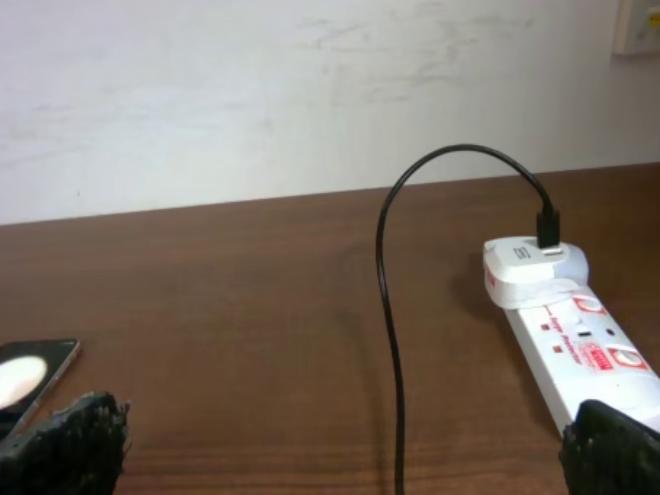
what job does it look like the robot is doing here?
plugging in or unplugging a charging cable
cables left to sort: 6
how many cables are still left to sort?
there are 6 cables left to sort.
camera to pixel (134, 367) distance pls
14.7 inches
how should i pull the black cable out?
grip the connector, not the cord
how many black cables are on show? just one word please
one
